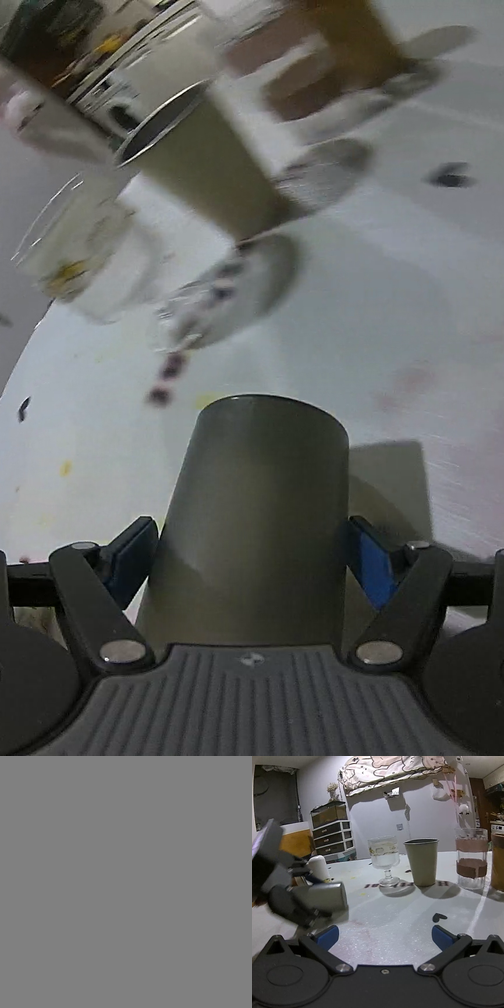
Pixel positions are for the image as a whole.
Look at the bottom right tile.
The spot at (361, 868) has a depth from the camera of 59 cm.
The depth of the spot at (347, 825) is 126 cm.
The depth gap between the white table at (403, 930) and the farther spot at (392, 896) is 11 cm.
